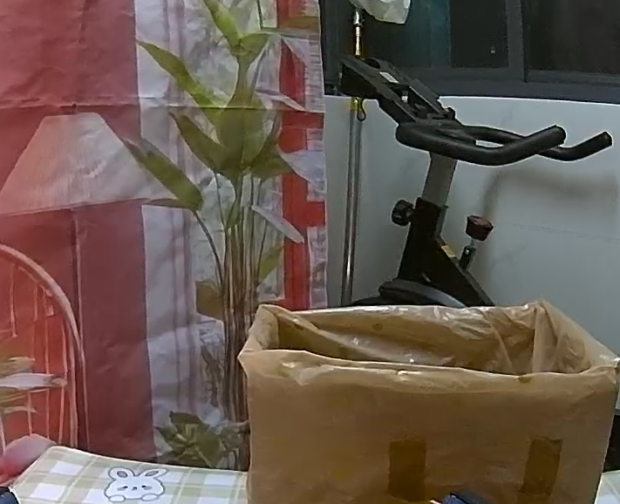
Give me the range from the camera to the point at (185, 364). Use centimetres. around 95 centimetres
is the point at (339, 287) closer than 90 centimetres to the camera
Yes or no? no
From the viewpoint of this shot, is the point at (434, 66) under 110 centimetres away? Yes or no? no
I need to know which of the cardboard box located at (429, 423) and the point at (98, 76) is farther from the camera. the point at (98, 76)
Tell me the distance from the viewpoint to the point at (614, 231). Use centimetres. around 132 centimetres
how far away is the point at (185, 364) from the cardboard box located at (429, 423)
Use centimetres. around 56 centimetres
